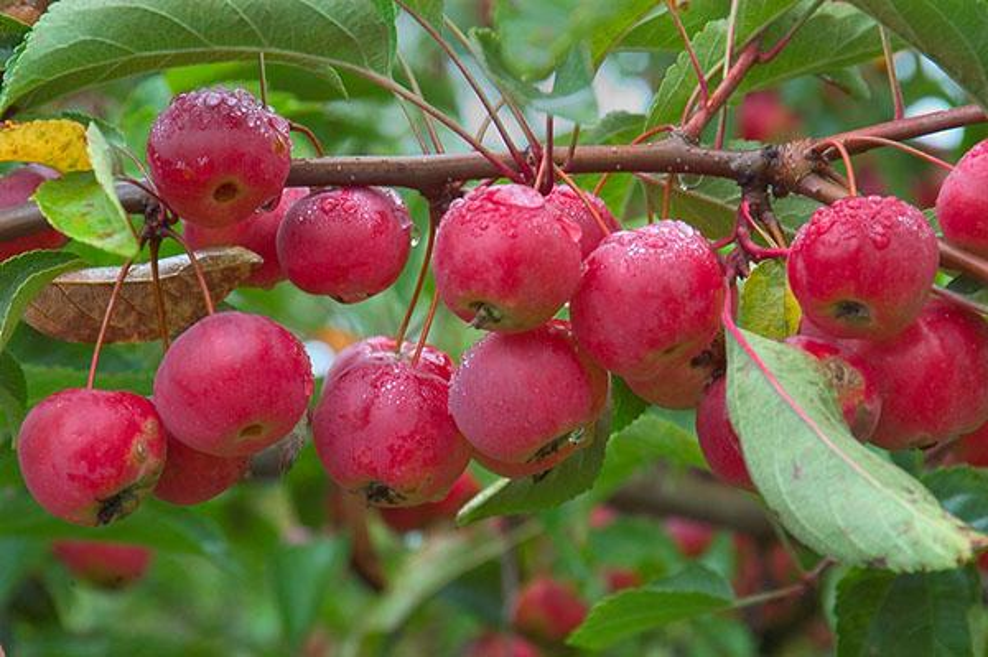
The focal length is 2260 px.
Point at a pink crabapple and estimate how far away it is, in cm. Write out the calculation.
Position in the image: (389, 428)
Edges: (346, 359), (435, 499)
Size in pixels = √((435 - 346)² + (499 - 359)²) = 166 px
Real size ≈ 3.2 cm
Distance from the camera = focal length · real size / size in pixels = 2260 · 3.2 / 166 = 43.6 cm
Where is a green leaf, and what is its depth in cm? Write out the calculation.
Position in the image: (830, 465)
Edges: (728, 340), (926, 567)
Size in pixels = √((926 - 728)² + (567 - 340)²) = 301 px
Real size ≈ 5.1 cm
Distance from the camera = focal length · real size / size in pixels = 2260 · 5.1 / 301 = 38.3 cm
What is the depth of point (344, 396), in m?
0.442
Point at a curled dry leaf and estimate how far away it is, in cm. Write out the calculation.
Position in the image: (137, 297)
Edges: (27, 321), (259, 265)
Size in pixels = √((259 - 27)² + (321 - 265)²) = 239 px
Real size ≈ 4.9 cm
Distance from the camera = focal length · real size / size in pixels = 2260 · 4.9 / 239 = 46.3 cm
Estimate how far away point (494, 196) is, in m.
0.406
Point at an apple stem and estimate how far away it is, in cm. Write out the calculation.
Position in the image: (419, 280)
Edges: (399, 353), (437, 213)
Size in pixels = √((437 - 399)² + (353 - 213)²) = 145 px
Real size ≈ 2.9 cm
Distance from the camera = focal length · real size / size in pixels = 2260 · 2.9 / 145 = 45.2 cm
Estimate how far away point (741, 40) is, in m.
0.492
